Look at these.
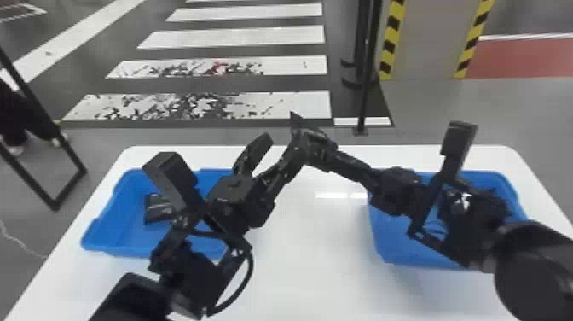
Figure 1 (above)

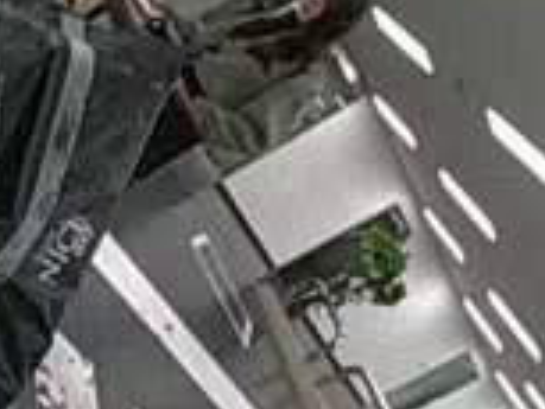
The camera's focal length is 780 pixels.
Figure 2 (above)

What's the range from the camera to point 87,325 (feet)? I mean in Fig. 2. That's 10.9 feet.
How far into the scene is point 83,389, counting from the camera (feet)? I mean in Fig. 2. Around 9.5 feet.
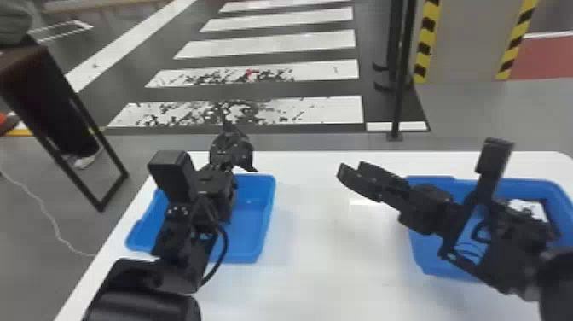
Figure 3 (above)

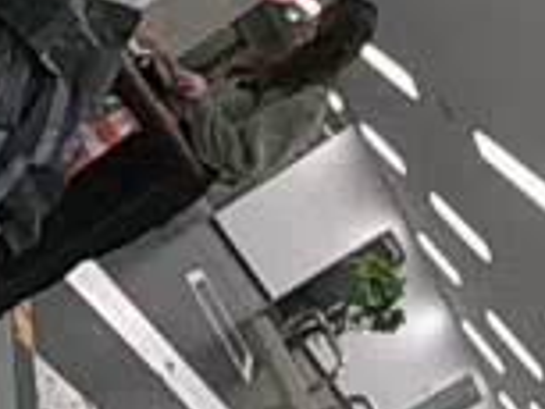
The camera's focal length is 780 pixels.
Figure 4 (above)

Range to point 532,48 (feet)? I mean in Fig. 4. The camera is 14.7 feet from point 532,48.
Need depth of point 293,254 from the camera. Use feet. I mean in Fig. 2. That's 31.5 feet.
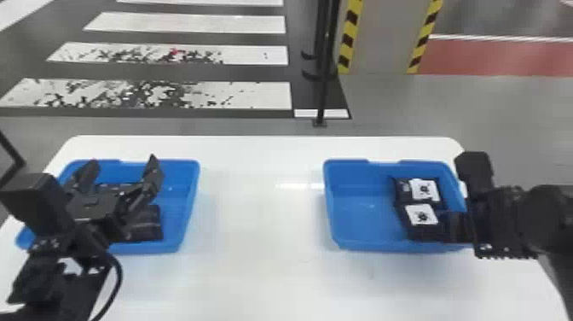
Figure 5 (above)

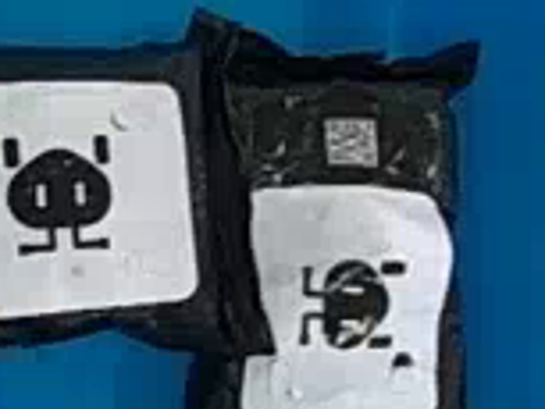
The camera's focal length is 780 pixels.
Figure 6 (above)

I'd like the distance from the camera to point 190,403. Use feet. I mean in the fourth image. The camera is 14.4 feet from point 190,403.
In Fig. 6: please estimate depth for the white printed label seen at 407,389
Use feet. 0.7 feet.
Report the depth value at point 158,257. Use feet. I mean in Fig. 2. 17.8 feet from the camera.
